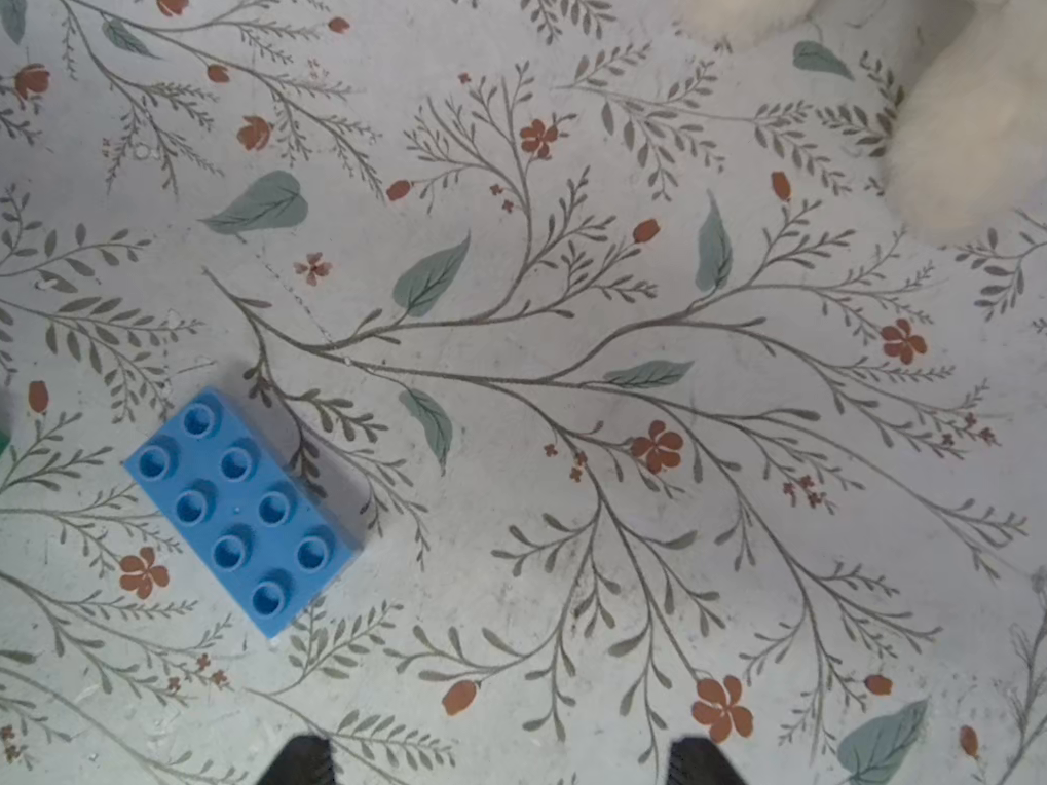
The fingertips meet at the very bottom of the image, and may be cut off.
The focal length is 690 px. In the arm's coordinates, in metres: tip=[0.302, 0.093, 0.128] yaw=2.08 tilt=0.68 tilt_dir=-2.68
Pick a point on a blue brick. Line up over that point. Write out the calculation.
Blue brick: at (269, 543)
Where the gripper would land: (488, 652)
Gap right in the picture ≈ -0.063 m
Gap up in the picture ≈ 0.029 m
Picture right, in the arm's axes = (cos(yaw), sin(yaw)) = (cos(2.08), sin(2.08)) = (-0.487, 0.873)
Picture up, in the arm's axes = (-sin(yaw), cos(yaw)) = (-0.873, -0.487)
Move = gap right × picture right + gap up × picture up = -0.063 × (-0.487, 0.873) + 0.029 × (-0.873, -0.487) = (0.005, -0.069) m
Target = tip + move = (0.302, 0.093) + (0.005, -0.069) = (0.307, 0.024) m
Length of the move = √(0.005² + (-0.069)²) = 0.069 m
Lined up before moving (within 0.02 m)? 0.069 ≥ 0.02, so no
